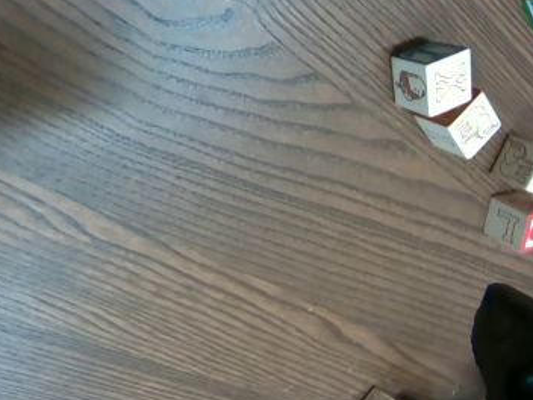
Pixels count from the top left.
Operator: The red-faced cube seen at (521, 217), left of the hand or right of it?
Robot: right
Operator: How much farther forward along the gripper's axis is the red-faced cube seen at (521, 217) than the fingertips in inches?
Robot: 7.9 inches
